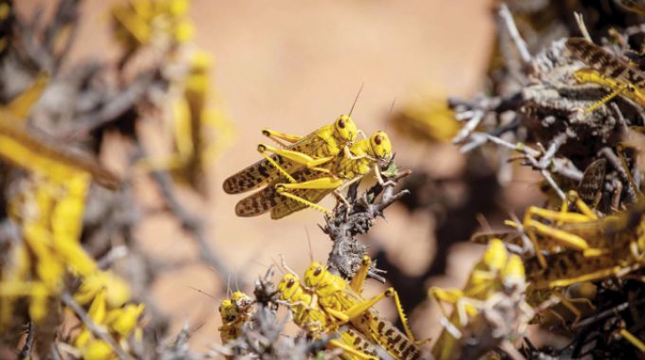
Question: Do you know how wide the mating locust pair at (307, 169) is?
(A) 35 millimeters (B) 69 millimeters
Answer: A

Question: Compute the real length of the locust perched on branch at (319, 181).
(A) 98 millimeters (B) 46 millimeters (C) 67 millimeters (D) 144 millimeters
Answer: C

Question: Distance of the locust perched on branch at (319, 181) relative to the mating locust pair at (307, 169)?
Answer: 13 millimeters.

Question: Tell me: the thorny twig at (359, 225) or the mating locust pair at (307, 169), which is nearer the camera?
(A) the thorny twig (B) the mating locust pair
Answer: A

